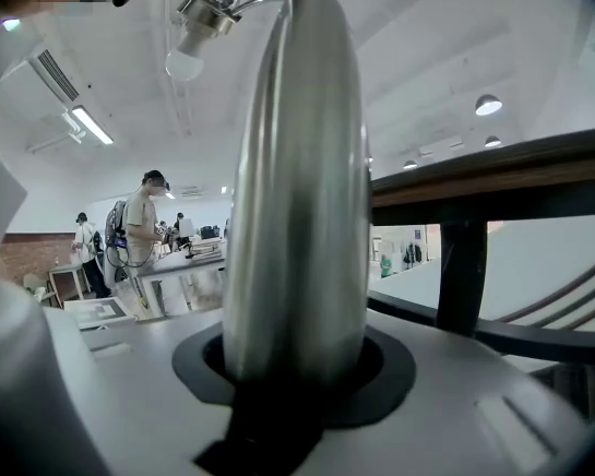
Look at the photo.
How far away does pixel (x=188, y=266) sit from the point where this was shot? Reply in plain English.
About 4 feet.
Report the depth value at pixel (x=380, y=93). Reply in plain English.
Roughly 9 feet.
Let me know the depth of pixel (x=376, y=118). Reply in plain English.
Around 12 feet.
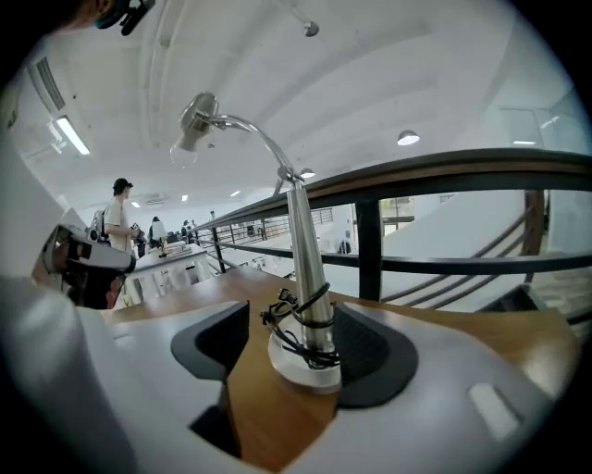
How far away does pixel (x=337, y=116) sit from the point where this was shot? Reply in plain English.
About 10 feet.
Report the depth value at pixel (x=377, y=117). Reply in plain English.
Roughly 9 feet.
Let me know the depth of pixel (x=333, y=124). Reply in plain English.
Around 11 feet.
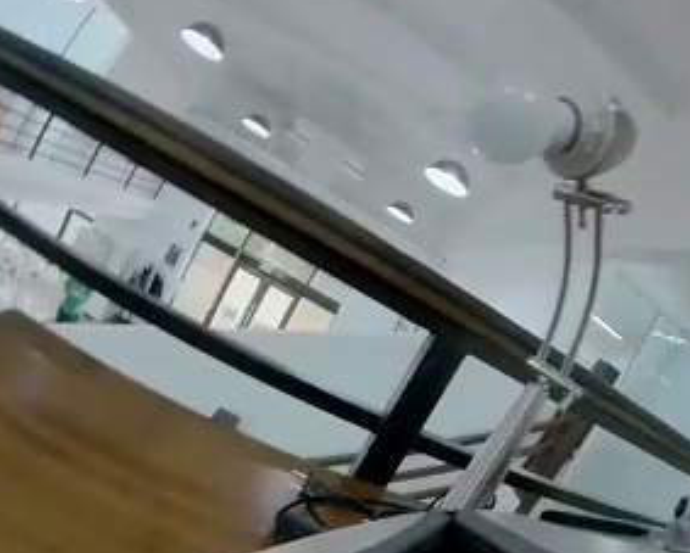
How far away does pixel (x=613, y=71) sit from the point where this was shot? Reply in plain English.
About 8 feet.
Report the depth value at pixel (x=654, y=244). Reply in plain English.
Roughly 7 feet.
Let me know the depth of pixel (x=115, y=434). Reply in plain English.
Around 1 foot.
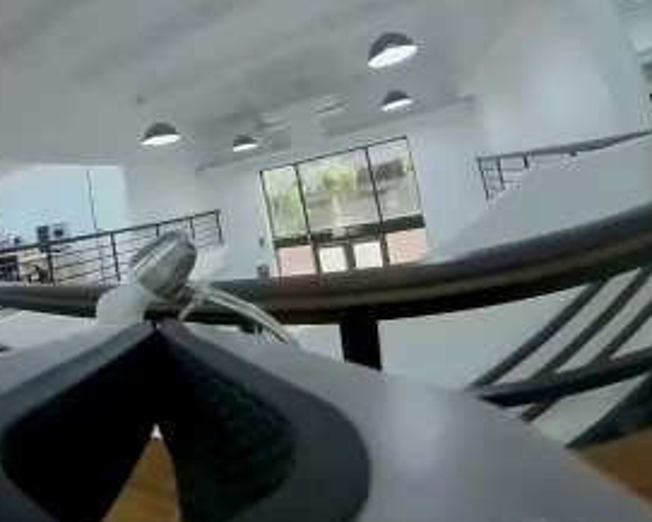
How far away does pixel (x=111, y=313) sit from the point where this was shot? Reply in plain English.
About 1 foot.
Report the depth value at the lamp near (x=152, y=270). Reply in plain English.
Roughly 1 foot.
Let me know the depth of pixel (x=340, y=316). Reply in plain English.
Around 2 feet.
